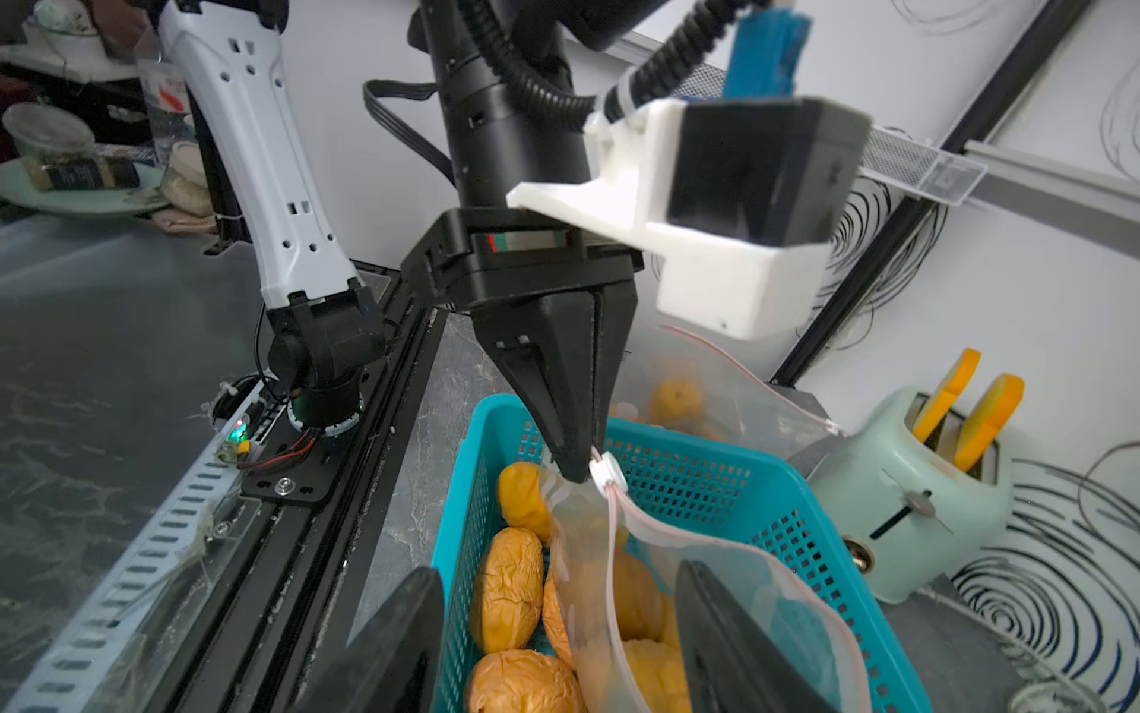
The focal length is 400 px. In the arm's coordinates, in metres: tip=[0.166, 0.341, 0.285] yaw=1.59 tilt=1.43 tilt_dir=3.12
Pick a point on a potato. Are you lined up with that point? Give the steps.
Potato: at (508, 577)
Spot straight below the gripper: below the picture
Offset right in the picture ≈ 0.023 m
Offset up in the picture ≈ 0.114 m
Picture right, in the arm's axes = (cos(yaw), sin(yaw)) = (cos(1.59), sin(1.59)) = (-0.019, 1.000)
Picture up, in the arm's axes = (-sin(yaw), cos(yaw)) = (-1.000, -0.019)
Move = offset right · picture right + offset up · picture up = 0.023 · (-0.019, 1.000) + 0.114 · (-1.000, -0.019) = (-0.114, 0.021) m
New position = tip + move = (0.166, 0.341) + (-0.114, 0.021) = (0.052, 0.362) m
Length of the move = √((-0.114)² + 0.021²) = 0.116 m
Lined up (within 0.02 m)? 0.116 ≥ 0.02, so no
